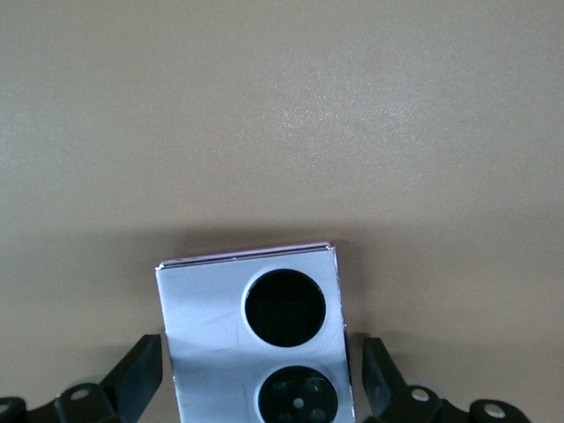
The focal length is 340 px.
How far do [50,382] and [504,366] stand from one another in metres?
0.199

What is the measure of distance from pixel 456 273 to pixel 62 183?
0.172m

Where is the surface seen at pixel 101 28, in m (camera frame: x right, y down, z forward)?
(-0.076, -0.078, 0.141)

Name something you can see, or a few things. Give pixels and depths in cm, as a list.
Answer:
- white-lilac square phone (251, 327): 12.9 cm

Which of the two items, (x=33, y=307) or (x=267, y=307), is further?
(x=33, y=307)

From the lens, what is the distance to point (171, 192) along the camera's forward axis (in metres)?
0.145

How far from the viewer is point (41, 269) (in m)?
0.150

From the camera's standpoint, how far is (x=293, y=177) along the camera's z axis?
0.141 meters

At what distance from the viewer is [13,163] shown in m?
0.147

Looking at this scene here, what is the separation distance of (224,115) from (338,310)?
0.090m

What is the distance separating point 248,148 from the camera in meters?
0.141

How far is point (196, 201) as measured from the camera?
0.473 ft

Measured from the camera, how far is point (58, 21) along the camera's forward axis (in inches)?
5.57

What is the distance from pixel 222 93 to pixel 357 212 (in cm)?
7.4

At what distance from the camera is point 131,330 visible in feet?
0.493

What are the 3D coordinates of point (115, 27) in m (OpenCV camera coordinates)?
(-0.070, -0.078, 0.140)
